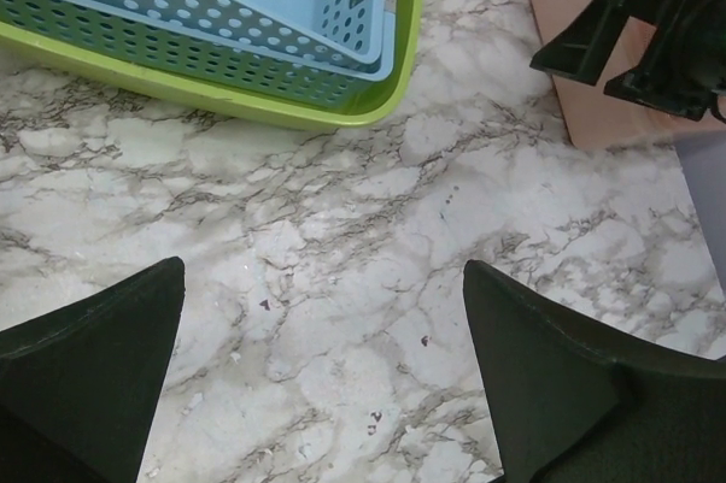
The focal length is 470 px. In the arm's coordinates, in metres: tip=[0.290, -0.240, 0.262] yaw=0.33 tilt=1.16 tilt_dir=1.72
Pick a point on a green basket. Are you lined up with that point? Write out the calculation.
Green basket: pixel (376, 102)
Going straight down, the gripper lands at: (215, 307)
Offset right in the image ≈ 0.112 m
Offset up in the image ≈ 0.166 m
Image right, in the arm's axes = (cos(yaw), sin(yaw)) = (cos(0.33), sin(0.33)) = (0.946, 0.324)
Image up, in the arm's axes = (-sin(yaw), cos(yaw)) = (-0.324, 0.946)
Move = offset right × image right + offset up × image up = 0.112 × (0.946, 0.324) + 0.166 × (-0.324, 0.946) = (0.052, 0.193) m
New position = tip + move = (0.290, -0.240) + (0.052, 0.193) = (0.342, -0.047) m
Distance to move = √(0.052² + 0.193²) = 0.200 m
Lined up (within 0.02 m)? 0.200 ≥ 0.02, so no
